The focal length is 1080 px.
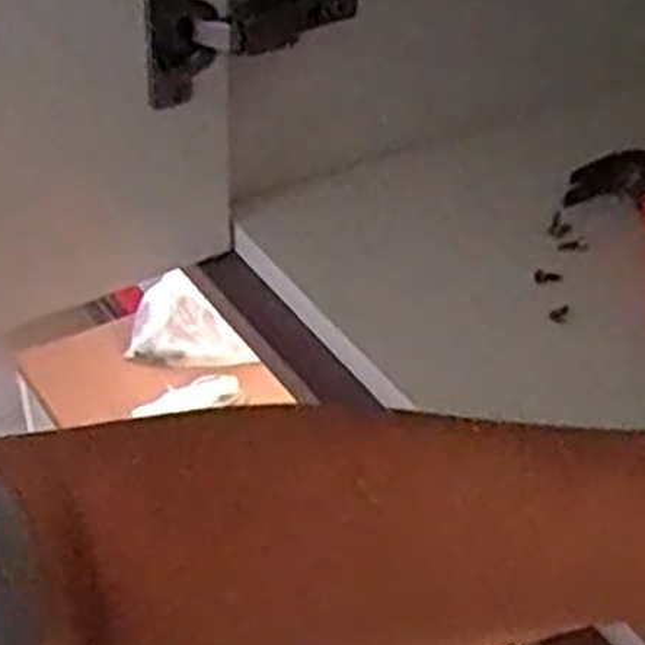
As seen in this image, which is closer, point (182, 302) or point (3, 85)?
point (3, 85)

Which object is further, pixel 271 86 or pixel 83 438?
pixel 271 86

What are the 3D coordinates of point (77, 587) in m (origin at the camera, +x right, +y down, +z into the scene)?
(-0.075, 0.082, 0.338)

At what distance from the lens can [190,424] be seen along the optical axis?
0.382 m

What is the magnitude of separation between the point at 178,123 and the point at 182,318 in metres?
0.570

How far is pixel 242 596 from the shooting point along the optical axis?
1.172ft

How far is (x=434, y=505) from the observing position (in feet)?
1.206

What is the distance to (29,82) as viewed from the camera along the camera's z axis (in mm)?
465

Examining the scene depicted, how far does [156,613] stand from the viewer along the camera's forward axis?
350 millimetres

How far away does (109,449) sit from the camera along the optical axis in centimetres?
37.1

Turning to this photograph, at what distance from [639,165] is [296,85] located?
0.218 m

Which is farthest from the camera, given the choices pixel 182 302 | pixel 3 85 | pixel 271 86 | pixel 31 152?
pixel 182 302

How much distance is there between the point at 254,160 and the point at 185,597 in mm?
294

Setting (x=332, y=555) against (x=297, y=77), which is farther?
(x=297, y=77)

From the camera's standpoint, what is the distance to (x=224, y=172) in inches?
22.70

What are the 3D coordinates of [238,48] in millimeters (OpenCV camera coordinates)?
(-41, -135, 535)

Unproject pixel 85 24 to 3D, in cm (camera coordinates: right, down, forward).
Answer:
(-9.9, -12.4, 45.6)

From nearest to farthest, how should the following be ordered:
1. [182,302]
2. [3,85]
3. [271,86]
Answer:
[3,85]
[271,86]
[182,302]

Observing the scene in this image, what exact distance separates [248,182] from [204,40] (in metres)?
0.100

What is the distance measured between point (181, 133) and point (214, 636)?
0.900 ft

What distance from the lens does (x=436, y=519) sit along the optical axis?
1.202 ft

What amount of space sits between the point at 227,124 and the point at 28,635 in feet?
0.979

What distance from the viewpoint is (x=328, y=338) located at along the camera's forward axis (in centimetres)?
58.8
